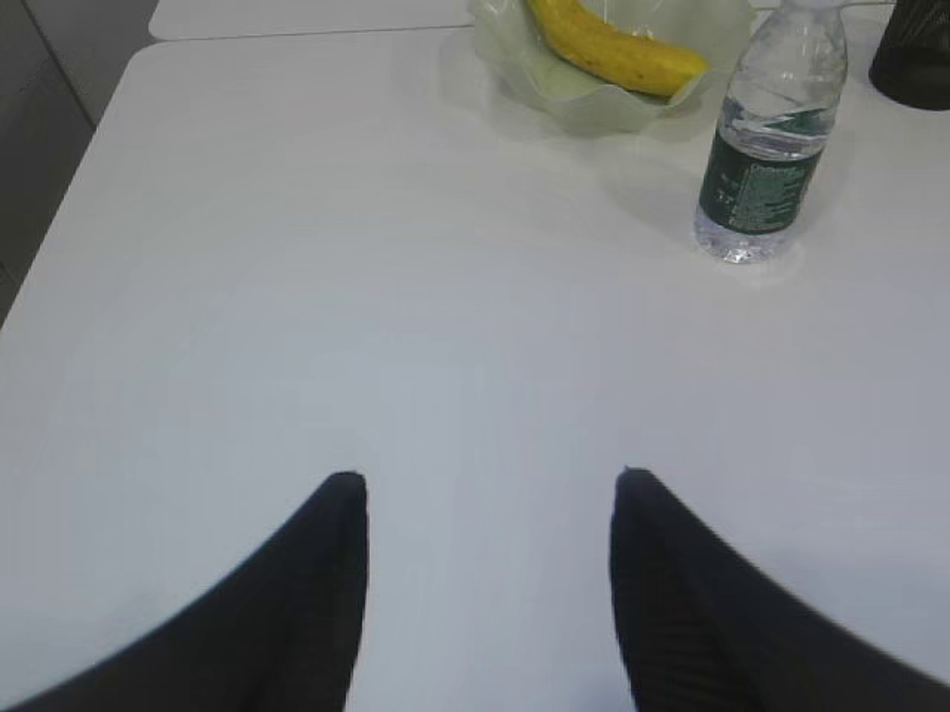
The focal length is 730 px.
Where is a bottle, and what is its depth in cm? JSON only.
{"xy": [777, 119], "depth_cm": 38.5}
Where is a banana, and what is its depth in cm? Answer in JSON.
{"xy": [644, 66], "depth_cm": 55.3}
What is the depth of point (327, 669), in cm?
9.4
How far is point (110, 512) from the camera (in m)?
0.373
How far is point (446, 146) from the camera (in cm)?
55.0
